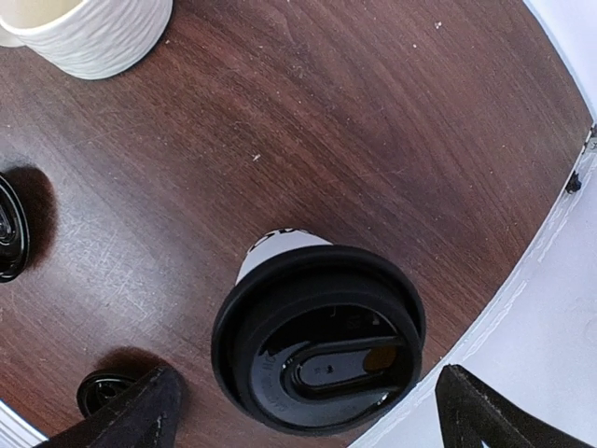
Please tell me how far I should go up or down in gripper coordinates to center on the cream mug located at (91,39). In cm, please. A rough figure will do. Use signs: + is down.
-13

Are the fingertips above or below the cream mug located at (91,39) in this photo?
Below.

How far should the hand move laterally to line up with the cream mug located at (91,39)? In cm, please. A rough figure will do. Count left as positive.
12

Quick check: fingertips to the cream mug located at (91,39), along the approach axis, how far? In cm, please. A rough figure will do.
9

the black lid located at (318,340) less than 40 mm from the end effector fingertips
Yes.

